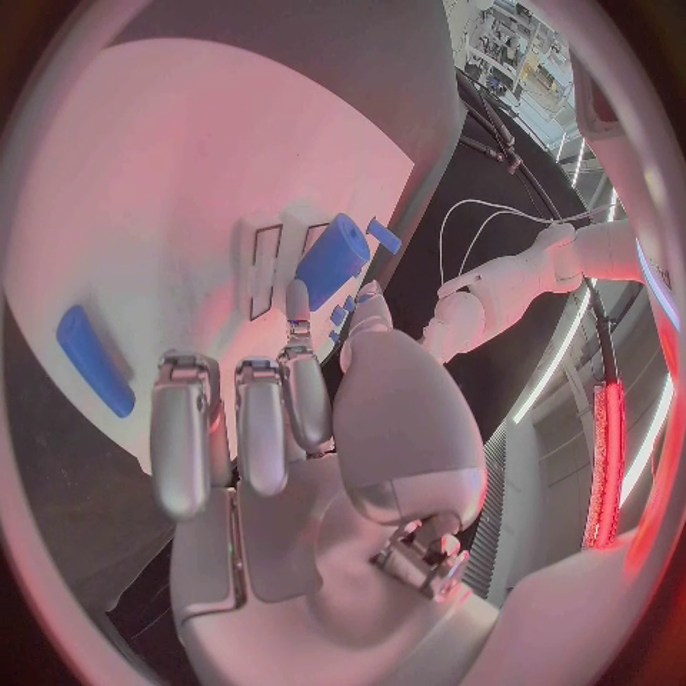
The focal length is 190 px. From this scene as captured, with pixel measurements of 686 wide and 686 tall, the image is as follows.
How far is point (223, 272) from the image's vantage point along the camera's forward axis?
0.097m

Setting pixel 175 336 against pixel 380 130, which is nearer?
pixel 175 336

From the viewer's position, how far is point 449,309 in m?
0.303

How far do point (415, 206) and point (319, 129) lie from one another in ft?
1.366

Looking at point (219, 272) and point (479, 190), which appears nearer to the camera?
point (219, 272)

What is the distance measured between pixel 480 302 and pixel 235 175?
38.0cm

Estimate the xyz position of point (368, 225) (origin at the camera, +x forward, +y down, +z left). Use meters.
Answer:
(0.233, -0.122, -0.041)

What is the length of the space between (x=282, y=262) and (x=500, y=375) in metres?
1.145

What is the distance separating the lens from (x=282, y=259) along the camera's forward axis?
0.383 feet

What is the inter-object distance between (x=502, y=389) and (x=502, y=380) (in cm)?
4.7

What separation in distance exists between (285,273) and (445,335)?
0.944 ft

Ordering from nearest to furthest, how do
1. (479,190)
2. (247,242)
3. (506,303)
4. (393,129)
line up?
1. (247,242)
2. (393,129)
3. (506,303)
4. (479,190)

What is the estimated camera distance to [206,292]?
94 mm

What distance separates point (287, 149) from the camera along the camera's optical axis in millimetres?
83

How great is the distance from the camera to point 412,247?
2.159ft

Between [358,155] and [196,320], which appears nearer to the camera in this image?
[196,320]

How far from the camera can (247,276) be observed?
0.343 ft

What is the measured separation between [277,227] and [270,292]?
0.040m

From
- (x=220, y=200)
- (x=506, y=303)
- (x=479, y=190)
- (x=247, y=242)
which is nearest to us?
(x=220, y=200)

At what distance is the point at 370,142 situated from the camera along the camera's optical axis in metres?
0.133

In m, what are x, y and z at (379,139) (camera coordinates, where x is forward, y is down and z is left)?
(0.139, -0.151, -0.040)

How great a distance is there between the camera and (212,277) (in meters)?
0.092

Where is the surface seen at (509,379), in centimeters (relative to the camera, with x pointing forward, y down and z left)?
(77.9, 16.0, -92.5)
